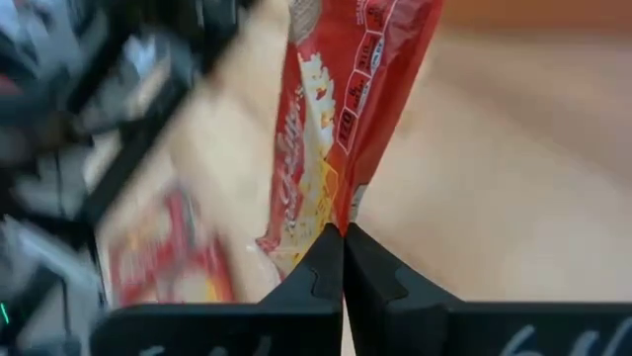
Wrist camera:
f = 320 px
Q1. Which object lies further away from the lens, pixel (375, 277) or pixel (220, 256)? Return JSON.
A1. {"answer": "pixel (220, 256)"}

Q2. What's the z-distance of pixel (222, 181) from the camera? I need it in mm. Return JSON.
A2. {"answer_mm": 372}

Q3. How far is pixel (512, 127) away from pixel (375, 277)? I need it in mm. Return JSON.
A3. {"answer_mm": 198}

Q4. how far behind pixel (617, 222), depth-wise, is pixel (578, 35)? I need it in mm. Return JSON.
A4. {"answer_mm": 39}

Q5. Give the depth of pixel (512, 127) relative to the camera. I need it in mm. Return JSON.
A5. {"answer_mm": 215}

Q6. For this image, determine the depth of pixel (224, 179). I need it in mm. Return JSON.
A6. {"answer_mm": 371}

